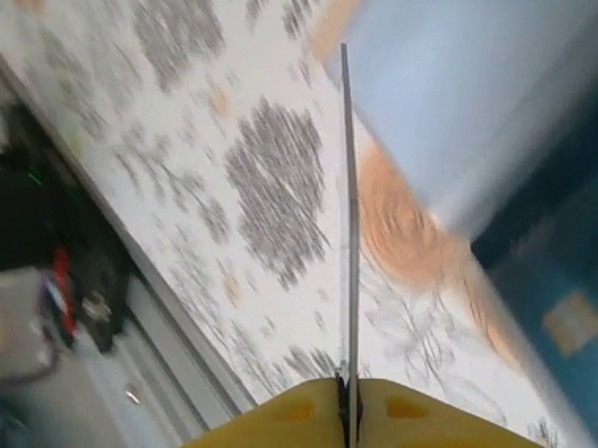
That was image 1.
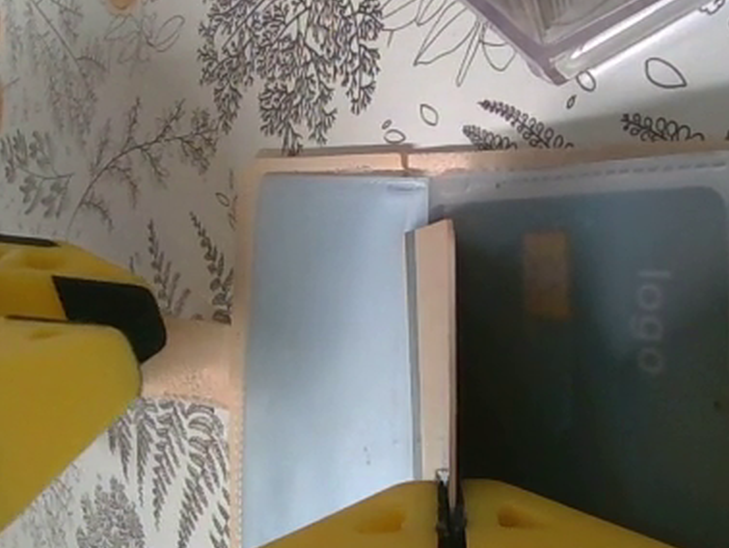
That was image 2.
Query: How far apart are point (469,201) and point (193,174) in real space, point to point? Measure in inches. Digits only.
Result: 4.4
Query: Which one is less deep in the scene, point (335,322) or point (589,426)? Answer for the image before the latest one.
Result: point (589,426)
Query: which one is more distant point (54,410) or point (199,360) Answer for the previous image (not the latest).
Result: point (54,410)
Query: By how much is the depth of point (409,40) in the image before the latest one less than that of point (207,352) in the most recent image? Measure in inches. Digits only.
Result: 2.2
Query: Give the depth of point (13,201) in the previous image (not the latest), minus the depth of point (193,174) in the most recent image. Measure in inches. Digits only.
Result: 5.9
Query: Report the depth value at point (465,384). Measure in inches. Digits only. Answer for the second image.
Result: 4.7
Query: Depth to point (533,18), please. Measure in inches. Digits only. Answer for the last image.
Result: 4.1
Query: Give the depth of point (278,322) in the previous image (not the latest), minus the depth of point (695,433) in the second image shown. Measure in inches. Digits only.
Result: 5.4
